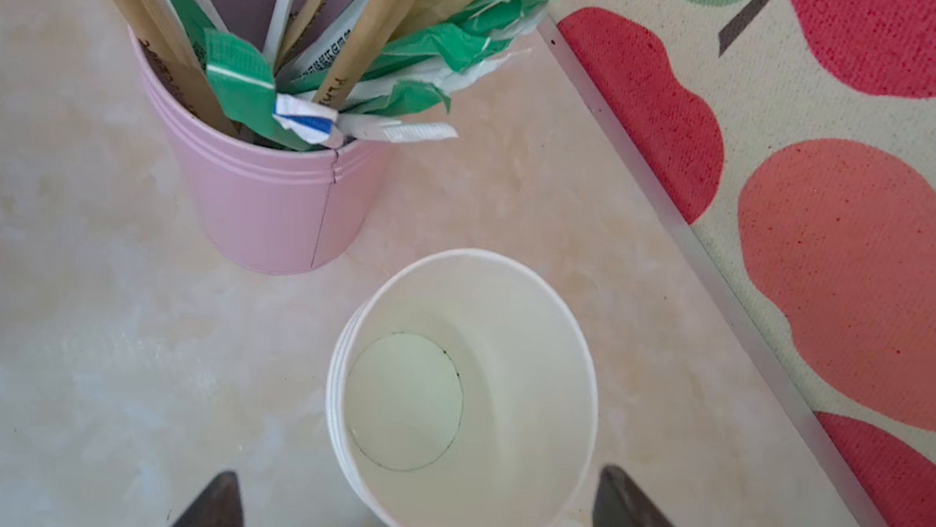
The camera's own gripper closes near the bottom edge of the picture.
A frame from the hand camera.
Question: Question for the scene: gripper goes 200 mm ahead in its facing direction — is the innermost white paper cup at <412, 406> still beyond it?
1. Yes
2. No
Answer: 2. No

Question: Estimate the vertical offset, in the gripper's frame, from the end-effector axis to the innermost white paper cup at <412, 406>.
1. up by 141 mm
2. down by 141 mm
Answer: 2. down by 141 mm

